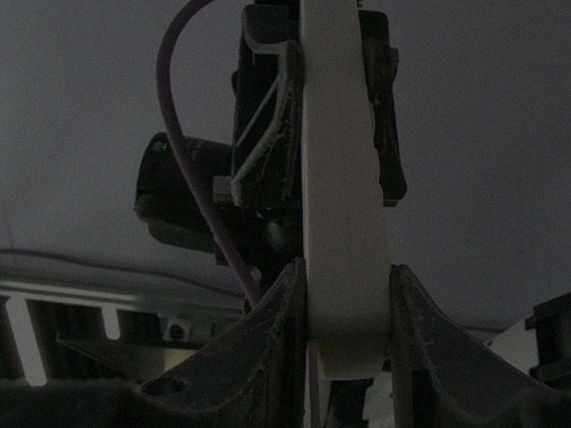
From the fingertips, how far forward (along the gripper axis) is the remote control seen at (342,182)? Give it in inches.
Around 0.6 inches to go.
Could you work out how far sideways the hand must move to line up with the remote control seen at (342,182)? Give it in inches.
From here, 0.1 inches left.
